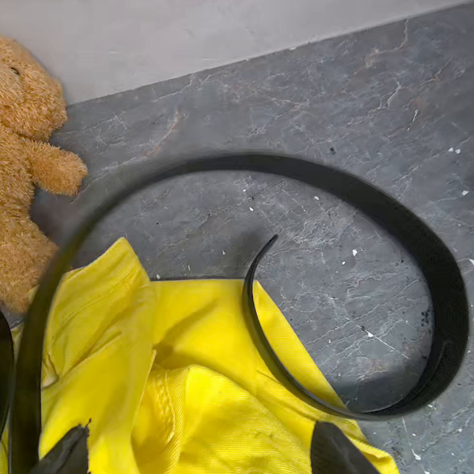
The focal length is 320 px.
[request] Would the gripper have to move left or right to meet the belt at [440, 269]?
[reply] Right
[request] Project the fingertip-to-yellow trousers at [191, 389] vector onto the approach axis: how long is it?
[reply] About 4.9 inches
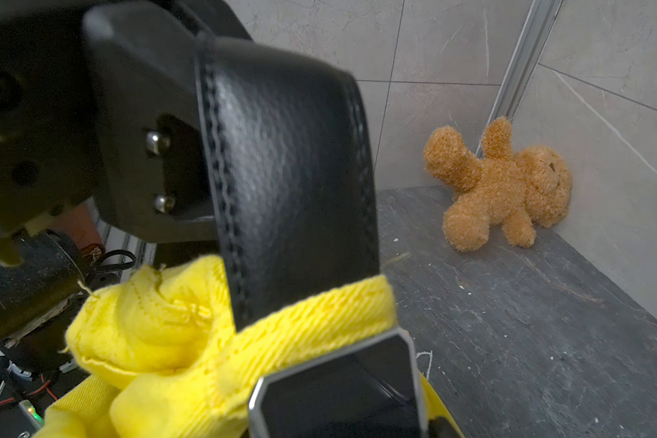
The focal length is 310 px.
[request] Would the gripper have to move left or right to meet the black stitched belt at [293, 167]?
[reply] Left
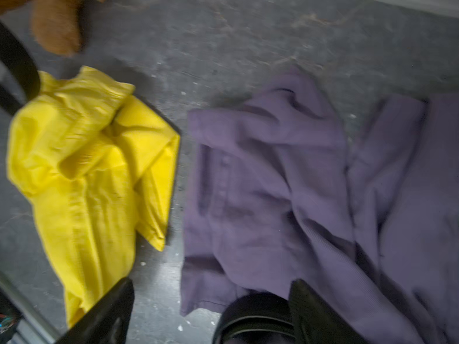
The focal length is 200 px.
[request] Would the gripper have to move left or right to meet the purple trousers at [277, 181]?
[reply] Right
